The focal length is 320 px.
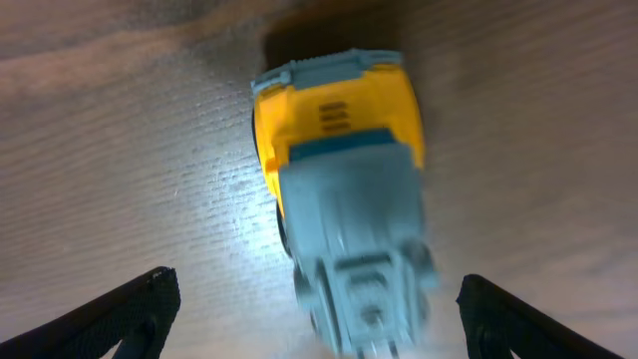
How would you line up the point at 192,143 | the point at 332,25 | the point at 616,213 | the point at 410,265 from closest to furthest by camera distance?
the point at 410,265
the point at 332,25
the point at 192,143
the point at 616,213

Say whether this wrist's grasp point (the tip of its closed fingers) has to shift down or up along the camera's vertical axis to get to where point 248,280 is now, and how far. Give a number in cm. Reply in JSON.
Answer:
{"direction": "down", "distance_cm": 2.6}

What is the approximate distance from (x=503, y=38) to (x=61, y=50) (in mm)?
186

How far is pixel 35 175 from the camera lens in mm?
157

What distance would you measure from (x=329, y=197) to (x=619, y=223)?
0.19 m

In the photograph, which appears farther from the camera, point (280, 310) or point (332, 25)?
point (280, 310)

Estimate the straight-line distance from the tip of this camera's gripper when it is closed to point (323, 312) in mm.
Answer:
17

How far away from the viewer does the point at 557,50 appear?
138 millimetres

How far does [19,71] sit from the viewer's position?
0.447ft

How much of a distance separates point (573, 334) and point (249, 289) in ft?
0.53

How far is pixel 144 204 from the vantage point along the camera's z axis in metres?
0.17

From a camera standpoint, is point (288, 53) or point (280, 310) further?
point (280, 310)

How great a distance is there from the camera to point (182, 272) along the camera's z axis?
0.613 feet

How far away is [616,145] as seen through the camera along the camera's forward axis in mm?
159

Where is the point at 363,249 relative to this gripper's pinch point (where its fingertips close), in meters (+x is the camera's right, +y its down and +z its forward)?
(0.014, -0.014, 0.000)

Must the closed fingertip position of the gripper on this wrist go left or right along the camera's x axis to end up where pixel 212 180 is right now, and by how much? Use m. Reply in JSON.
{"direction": "left", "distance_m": 0.051}

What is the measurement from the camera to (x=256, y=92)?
0.11 meters

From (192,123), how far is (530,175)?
16.9 centimetres

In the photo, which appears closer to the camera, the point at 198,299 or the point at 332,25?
the point at 332,25

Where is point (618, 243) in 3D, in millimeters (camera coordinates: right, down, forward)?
(175, 38, 186)

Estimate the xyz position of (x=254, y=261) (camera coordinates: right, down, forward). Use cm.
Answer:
(-3.5, 4.8, 18.4)

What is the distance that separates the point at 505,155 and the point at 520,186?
22 mm

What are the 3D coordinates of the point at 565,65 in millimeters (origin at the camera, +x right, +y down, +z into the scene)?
(110, -50, 141)

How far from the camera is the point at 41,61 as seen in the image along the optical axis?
0.14m

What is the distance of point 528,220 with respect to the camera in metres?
0.18

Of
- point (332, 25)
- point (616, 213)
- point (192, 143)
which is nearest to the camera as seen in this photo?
point (332, 25)
